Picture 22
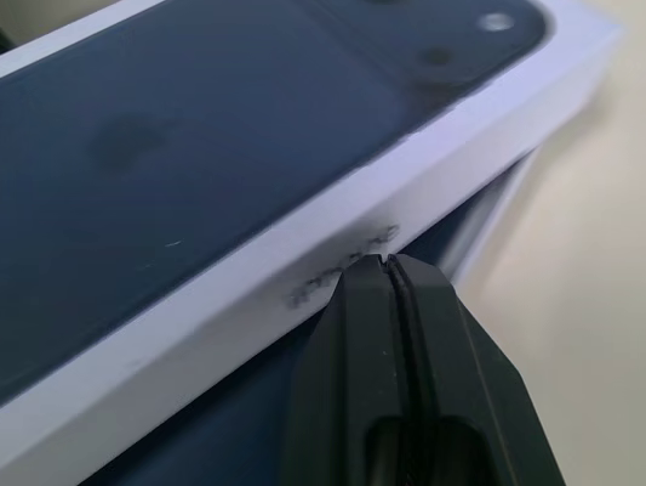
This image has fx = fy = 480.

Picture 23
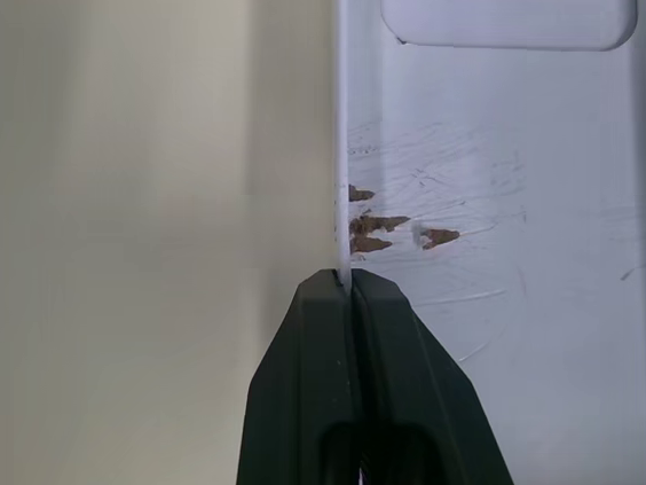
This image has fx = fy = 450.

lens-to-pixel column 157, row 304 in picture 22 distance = 8.2 cm
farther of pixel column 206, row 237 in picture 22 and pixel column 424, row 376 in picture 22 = pixel column 206, row 237 in picture 22
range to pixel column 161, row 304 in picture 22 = 8.2 cm
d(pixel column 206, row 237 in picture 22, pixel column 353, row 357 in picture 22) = 3.8 cm
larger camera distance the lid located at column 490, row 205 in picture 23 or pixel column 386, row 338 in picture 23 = the lid located at column 490, row 205 in picture 23
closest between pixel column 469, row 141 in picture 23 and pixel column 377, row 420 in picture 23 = pixel column 377, row 420 in picture 23
